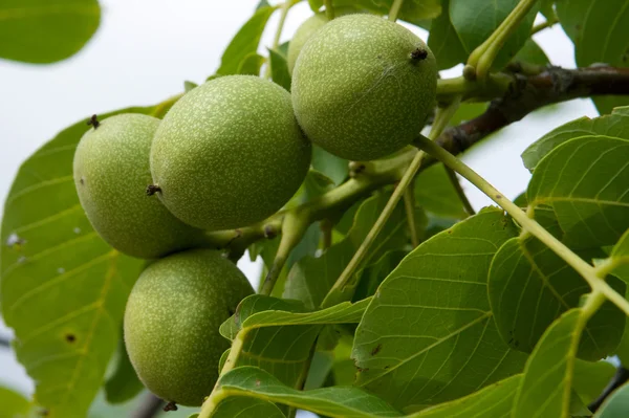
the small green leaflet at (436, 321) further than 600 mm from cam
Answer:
No.
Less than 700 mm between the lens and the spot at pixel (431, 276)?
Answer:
Yes.
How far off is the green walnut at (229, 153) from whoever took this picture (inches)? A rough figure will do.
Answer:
13 in.
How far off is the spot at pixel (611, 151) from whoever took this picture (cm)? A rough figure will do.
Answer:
31 cm.
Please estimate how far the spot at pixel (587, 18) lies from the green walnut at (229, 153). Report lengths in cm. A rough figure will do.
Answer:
15 cm.
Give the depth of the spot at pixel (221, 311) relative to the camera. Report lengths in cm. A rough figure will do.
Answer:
37 cm.
